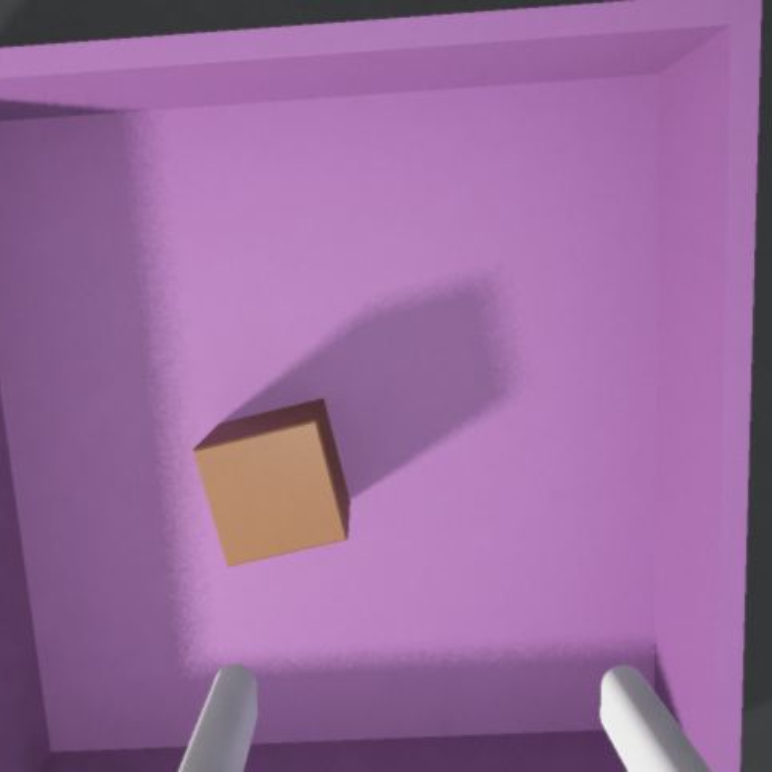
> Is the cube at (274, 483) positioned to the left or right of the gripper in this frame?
left
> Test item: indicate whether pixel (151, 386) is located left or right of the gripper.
left
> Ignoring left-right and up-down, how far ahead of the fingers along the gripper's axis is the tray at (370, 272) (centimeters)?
around 13.1 cm
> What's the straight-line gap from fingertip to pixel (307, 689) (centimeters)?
around 16.0 cm
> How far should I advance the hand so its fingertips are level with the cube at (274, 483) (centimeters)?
around 9.3 cm
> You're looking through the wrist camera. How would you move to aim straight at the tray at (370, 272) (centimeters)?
left by 1.0 cm, up by 8.0 cm
